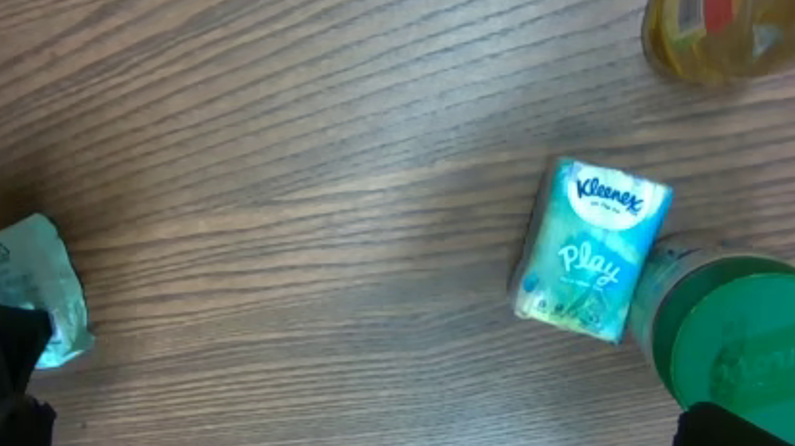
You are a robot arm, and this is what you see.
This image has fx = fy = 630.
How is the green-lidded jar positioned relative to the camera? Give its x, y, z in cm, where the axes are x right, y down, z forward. (13.0, 4.7, 21.4)
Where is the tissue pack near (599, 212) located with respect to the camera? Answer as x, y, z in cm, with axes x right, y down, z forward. (9.5, 0.4, 26.6)
